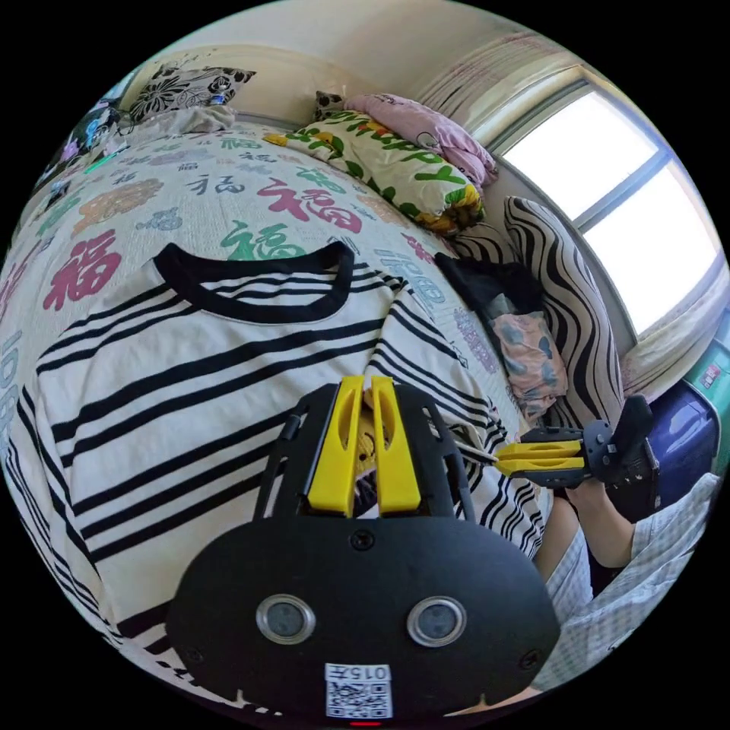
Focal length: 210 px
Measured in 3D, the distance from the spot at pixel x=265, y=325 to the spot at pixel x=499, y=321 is 56.0 centimeters.
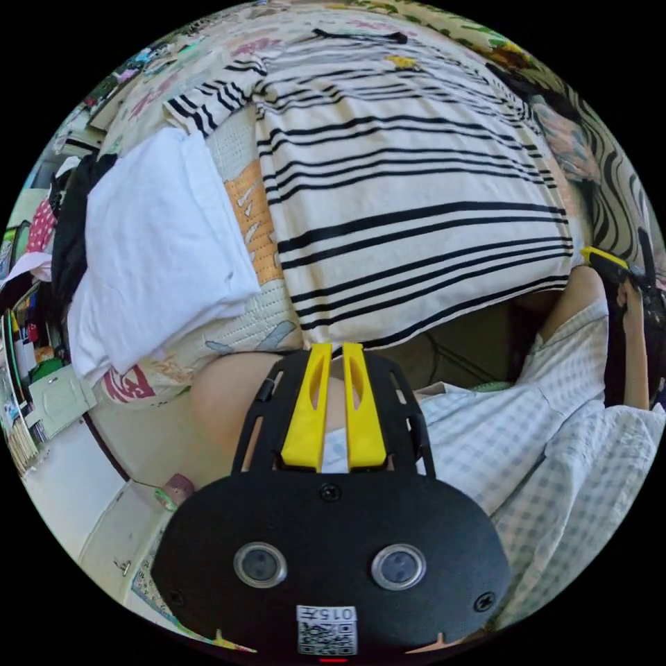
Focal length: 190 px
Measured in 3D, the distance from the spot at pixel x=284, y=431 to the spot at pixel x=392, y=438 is 4.1 centimeters.
